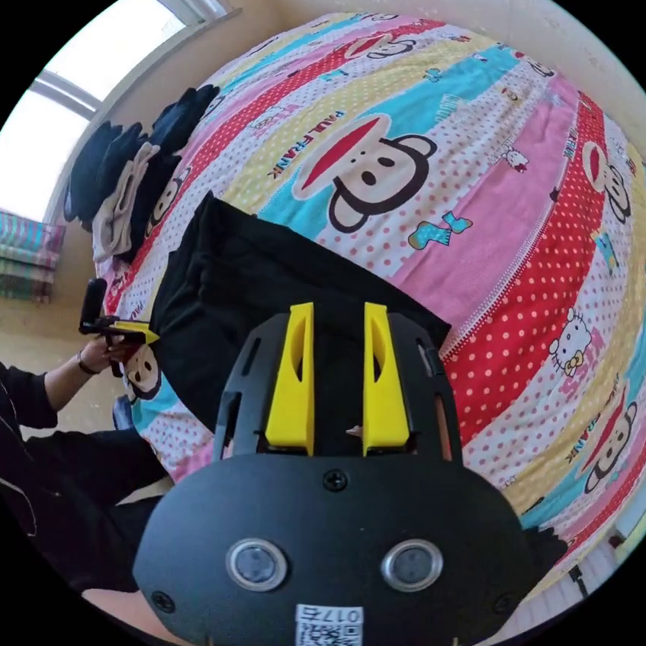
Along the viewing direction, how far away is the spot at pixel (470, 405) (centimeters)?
The photo places the spot at pixel (470, 405) at a depth of 17.9 cm.
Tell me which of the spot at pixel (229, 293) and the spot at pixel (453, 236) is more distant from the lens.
Looking at the spot at pixel (229, 293) and the spot at pixel (453, 236), the one further back is the spot at pixel (229, 293).
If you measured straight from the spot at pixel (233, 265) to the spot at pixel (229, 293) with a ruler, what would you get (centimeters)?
The segment joining the spot at pixel (233, 265) and the spot at pixel (229, 293) has a length of 3.7 cm.
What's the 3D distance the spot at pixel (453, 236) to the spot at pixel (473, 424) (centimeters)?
The real-world distance between the spot at pixel (453, 236) and the spot at pixel (473, 424) is approximately 20.7 cm.
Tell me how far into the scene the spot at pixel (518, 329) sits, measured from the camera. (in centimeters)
The spot at pixel (518, 329) sits 16.6 cm from the camera.
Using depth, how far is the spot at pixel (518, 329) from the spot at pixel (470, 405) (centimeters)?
From the spot at pixel (518, 329) to the spot at pixel (470, 405) it is 9.5 cm.
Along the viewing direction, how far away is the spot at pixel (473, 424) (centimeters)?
Looking through the camera, the spot at pixel (473, 424) is about 17.8 cm away.
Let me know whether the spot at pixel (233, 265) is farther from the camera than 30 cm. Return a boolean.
False
